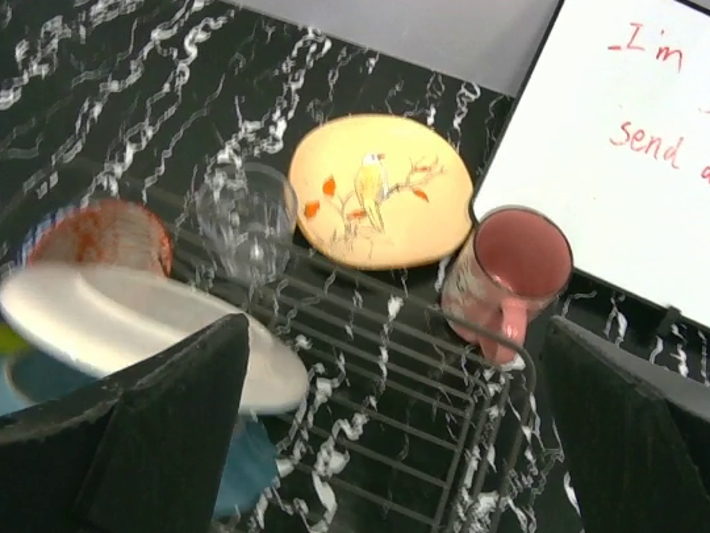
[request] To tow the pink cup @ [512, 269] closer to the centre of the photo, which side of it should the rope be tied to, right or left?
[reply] left
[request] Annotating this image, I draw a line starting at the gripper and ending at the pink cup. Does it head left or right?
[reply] right
